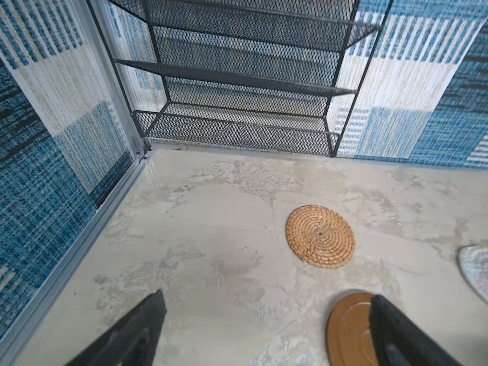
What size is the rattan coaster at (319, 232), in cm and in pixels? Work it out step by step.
True size: about 10.6 cm
Edges: (286, 225), (354, 248)
Size in pixels = sqrt((354 - 286)^2 + (248 - 225)^2) = 72 px
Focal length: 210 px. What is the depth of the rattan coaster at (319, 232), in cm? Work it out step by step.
Depth = focal length * true size / size in pixels = 210 * 10.6 / 72 = 30.9 cm
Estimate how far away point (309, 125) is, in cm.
41.5
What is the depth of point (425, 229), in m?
0.36
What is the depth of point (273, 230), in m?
0.34
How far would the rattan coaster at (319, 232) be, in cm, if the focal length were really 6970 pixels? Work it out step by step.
Depth = focal length * true size / size in pixels = 6970 * 10.6 / 72 = 1026.1 cm
